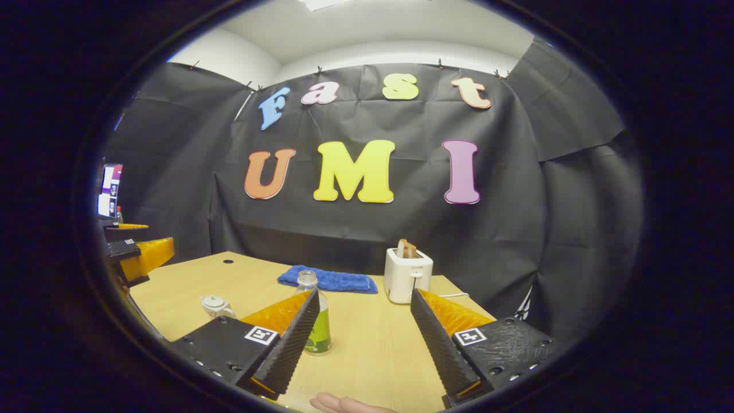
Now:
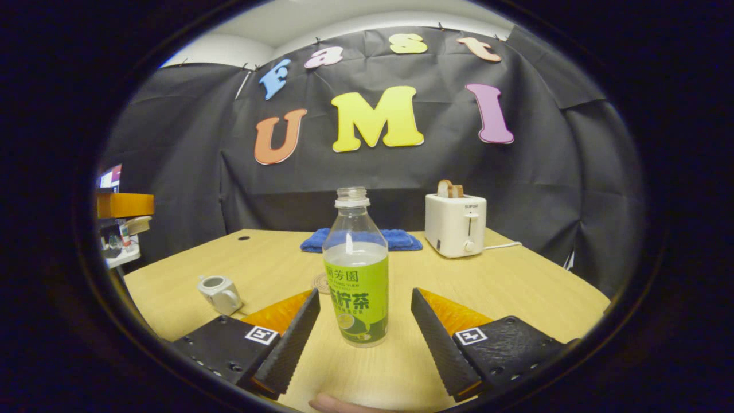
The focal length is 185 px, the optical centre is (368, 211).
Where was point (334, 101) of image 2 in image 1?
[320, 148]
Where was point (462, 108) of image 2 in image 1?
[434, 167]
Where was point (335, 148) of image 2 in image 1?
[315, 196]
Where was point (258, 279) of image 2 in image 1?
[244, 305]
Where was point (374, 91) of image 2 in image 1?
[357, 142]
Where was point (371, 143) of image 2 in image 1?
[347, 196]
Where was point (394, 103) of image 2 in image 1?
[372, 158]
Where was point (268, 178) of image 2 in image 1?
[254, 211]
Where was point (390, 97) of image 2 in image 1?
[370, 151]
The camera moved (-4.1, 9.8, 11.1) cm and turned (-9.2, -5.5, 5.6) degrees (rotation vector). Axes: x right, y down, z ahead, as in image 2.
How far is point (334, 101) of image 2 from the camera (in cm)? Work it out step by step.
Same point in image 1: (320, 148)
Lens distortion: too large to triangulate
Depth ≈ 69.3 cm
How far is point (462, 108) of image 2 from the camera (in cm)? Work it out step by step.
Same point in image 1: (434, 167)
Lens distortion: too large to triangulate
Depth ≈ 52.8 cm
